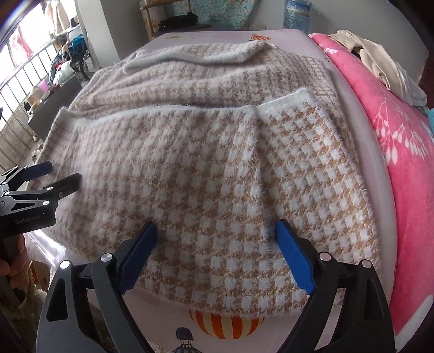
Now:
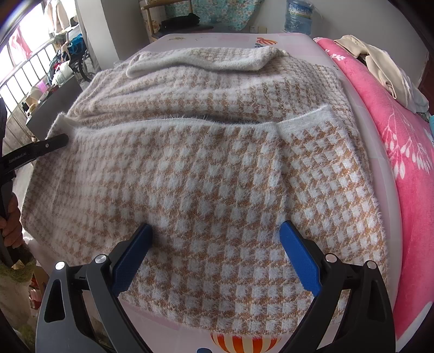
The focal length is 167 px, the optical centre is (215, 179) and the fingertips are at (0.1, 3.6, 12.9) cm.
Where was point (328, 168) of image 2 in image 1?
[308, 146]
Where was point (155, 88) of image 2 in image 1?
[148, 82]
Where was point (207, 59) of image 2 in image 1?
[196, 54]
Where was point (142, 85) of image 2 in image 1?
[136, 79]
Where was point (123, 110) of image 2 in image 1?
[118, 101]
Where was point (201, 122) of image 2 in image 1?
[184, 107]
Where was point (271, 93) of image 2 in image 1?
[251, 80]
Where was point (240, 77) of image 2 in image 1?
[226, 69]
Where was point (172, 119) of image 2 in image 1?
[160, 107]
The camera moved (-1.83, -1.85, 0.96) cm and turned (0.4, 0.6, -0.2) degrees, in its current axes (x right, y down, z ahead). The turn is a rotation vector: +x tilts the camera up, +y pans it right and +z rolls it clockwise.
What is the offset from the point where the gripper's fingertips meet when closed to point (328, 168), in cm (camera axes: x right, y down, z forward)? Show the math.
In image 1: (308, 146)
Lens distortion: too large to triangulate
Depth by eye ≈ 12.1 cm
Right of the camera ≈ 9.9 cm
Down from the camera ≈ -1.0 cm
From the fingertips = (right, down, depth) − fingertips = (9.9, -1.0, 12.1) − (0.1, 3.6, 12.9) = (9.8, -4.6, -0.8) cm
Would closing now pinch that exact spot? no
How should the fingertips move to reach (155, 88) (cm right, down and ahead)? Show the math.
In image 1: (148, 82)
Lens distortion: too large to triangulate
Depth by eye ≈ 16.6 cm
Right of the camera ≈ -7.0 cm
Down from the camera ≈ -10.6 cm
From the fingertips = (right, down, depth) − fingertips = (-7.0, -10.6, 16.6) − (0.1, 3.6, 12.9) = (-7.1, -14.2, 3.7) cm
Would closing now pinch that exact spot? no
